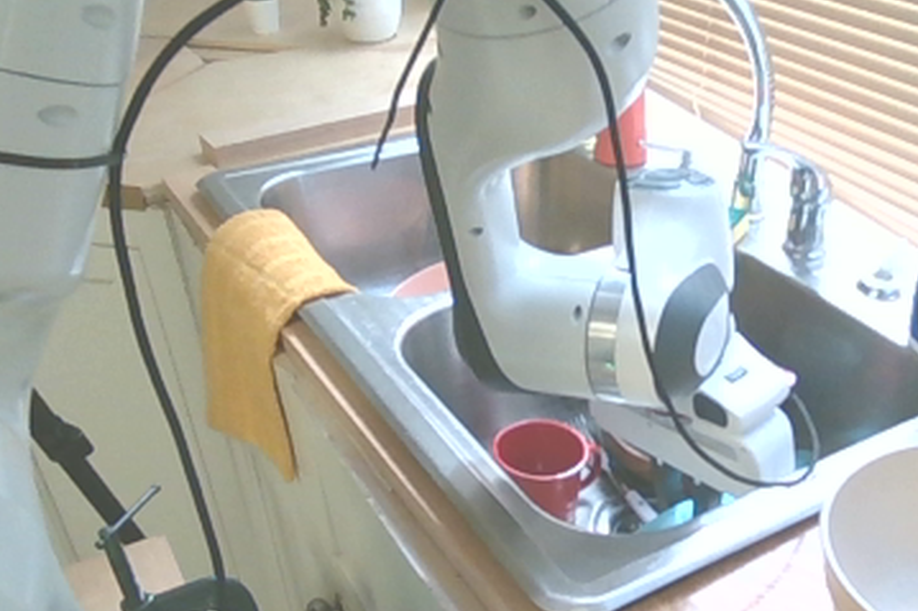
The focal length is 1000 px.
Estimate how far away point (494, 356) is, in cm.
68.9
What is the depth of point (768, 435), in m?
0.744
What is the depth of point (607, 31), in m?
0.488
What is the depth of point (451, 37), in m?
0.465
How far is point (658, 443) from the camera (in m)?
0.835
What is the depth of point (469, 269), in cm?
66.1
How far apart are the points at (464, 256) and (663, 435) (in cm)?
25.2
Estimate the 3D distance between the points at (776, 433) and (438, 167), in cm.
32.0
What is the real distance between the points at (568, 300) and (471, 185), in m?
0.093
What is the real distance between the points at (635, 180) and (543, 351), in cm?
13.2
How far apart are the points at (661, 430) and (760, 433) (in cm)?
10.7
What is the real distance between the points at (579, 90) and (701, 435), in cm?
35.1
